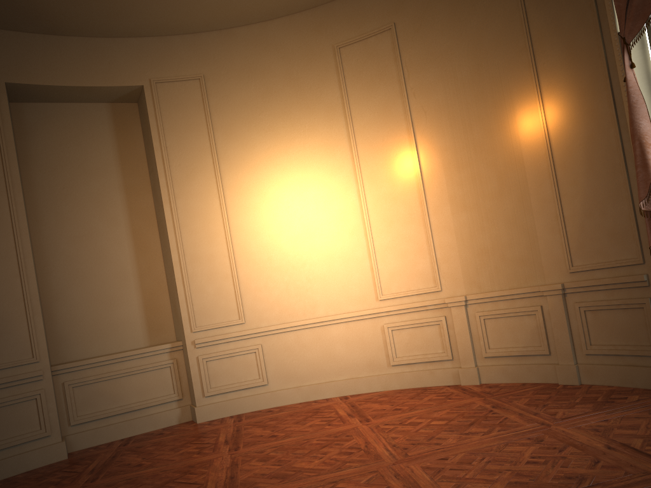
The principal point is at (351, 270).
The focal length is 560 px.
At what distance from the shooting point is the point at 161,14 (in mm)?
5804

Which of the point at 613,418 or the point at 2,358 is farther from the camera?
the point at 2,358

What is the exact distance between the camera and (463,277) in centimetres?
563

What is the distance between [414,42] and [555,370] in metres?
3.49

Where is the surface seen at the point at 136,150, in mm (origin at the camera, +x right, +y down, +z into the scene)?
(-2510, -1390, 6577)

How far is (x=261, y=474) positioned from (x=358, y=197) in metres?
3.20

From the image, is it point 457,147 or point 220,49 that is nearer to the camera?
point 457,147

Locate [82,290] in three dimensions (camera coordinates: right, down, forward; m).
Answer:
(-2.94, 0.23, 6.16)

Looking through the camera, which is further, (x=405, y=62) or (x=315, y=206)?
(x=315, y=206)

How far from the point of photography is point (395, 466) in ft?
11.8

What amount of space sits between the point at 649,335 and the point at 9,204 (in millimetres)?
5782

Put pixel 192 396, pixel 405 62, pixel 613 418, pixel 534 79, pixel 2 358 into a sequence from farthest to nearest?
pixel 192 396
pixel 405 62
pixel 2 358
pixel 534 79
pixel 613 418

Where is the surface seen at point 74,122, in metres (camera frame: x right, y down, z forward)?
(-3.10, -1.64, 6.30)

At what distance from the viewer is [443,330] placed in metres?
5.77

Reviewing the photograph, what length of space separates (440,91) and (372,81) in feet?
2.63

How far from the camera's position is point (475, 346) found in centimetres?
562

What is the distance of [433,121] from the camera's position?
5681 millimetres

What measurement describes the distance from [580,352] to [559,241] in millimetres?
979

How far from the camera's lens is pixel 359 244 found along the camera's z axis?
6122mm

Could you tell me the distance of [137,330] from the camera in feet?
20.9

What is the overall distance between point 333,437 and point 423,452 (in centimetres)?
99

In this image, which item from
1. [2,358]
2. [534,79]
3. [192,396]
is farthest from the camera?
[192,396]

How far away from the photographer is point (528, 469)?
124 inches
